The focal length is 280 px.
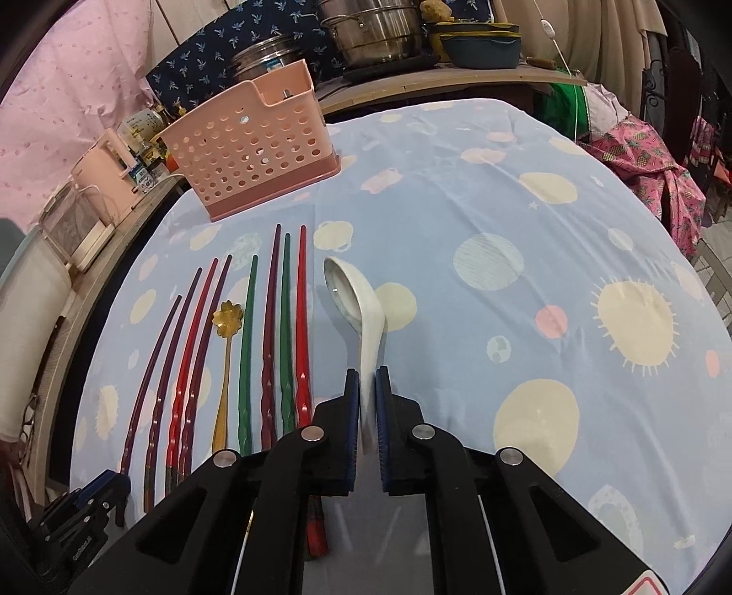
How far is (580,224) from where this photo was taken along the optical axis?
0.525 ft

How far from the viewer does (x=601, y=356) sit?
0.358ft

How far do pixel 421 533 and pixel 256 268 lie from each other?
0.22 m

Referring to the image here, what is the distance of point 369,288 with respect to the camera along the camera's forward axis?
0.16m

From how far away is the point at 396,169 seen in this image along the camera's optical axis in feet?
0.86

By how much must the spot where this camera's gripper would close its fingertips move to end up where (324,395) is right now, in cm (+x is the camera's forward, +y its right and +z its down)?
(1.6, -2.4, 1.0)

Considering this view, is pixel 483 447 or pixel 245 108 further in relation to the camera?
pixel 245 108

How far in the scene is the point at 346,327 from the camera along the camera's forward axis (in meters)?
0.17

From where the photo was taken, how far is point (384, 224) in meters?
0.21

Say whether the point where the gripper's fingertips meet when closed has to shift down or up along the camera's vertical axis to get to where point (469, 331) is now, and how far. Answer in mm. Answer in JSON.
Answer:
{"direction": "up", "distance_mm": 24}

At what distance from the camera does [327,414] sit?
0.09 metres

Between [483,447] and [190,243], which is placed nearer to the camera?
[483,447]

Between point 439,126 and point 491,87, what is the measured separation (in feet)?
1.31

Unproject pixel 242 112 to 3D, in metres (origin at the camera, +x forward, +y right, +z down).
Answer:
(0.221, -0.130, -0.202)

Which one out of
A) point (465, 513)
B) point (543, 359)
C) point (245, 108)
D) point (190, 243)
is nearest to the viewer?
point (465, 513)

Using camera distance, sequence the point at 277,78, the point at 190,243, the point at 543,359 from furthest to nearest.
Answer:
the point at 190,243, the point at 277,78, the point at 543,359

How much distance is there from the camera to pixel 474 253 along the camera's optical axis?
17.1 centimetres

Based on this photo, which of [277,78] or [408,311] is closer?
[408,311]

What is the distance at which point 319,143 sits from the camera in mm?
272

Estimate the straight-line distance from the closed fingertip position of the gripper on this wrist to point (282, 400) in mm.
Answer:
54

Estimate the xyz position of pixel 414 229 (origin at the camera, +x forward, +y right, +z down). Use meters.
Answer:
(0.200, 0.034, -0.057)

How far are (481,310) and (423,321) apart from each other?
0.03 meters

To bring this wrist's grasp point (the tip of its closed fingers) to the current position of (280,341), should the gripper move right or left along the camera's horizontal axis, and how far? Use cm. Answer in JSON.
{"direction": "left", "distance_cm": 5.6}

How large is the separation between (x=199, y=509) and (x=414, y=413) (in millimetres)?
70

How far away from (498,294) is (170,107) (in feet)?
4.84

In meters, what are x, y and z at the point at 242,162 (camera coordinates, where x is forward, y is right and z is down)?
(0.267, -0.142, -0.163)

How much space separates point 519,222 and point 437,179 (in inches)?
3.62
